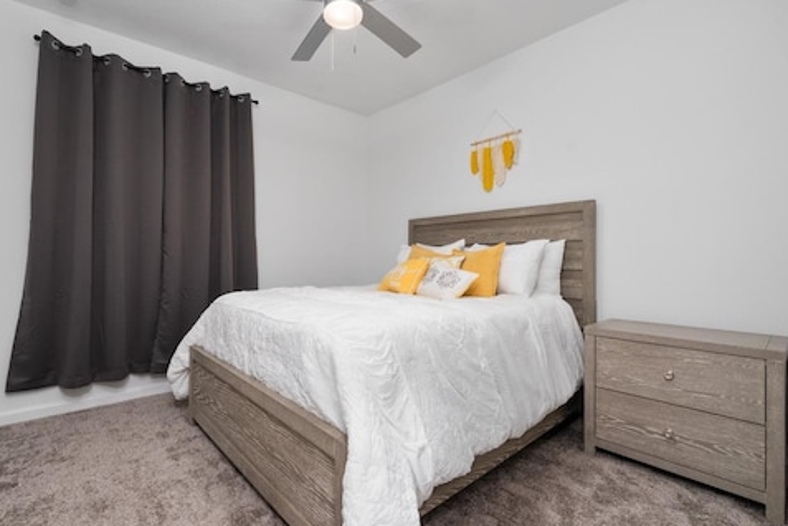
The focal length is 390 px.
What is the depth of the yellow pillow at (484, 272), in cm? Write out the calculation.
Edge pixels: (484, 246), (484, 297)
Real span ≈ 31.0 cm
Apparent span = 297 − 246 = 51 px
Depth = focal length × real span / apparent span = 390 × 31.0 / 51 = 237.1 cm
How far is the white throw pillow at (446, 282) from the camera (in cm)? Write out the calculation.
Edge pixels: (425, 273), (465, 292)
Real span ≈ 25.9 cm
Apparent span = √((465 − 425)² + (292 − 273)²) = 44 px
Depth = focal length × real span / apparent span = 390 × 25.9 / 44 = 229.6 cm
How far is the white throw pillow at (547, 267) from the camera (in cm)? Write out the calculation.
Edge pixels: (552, 240), (547, 294)
Real span ≈ 34.4 cm
Apparent span = √((552 − 547)² + (294 − 240)²) = 54 px
Depth = focal length × real span / apparent span = 390 × 34.4 / 54 = 248.4 cm
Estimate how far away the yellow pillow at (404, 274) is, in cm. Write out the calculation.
Edge pixels: (378, 288), (429, 260)
Real span ≈ 36.7 cm
Apparent span = √((429 − 378)² + (288 − 260)²) = 58 px
Depth = focal length × real span / apparent span = 390 × 36.7 / 58 = 246.8 cm
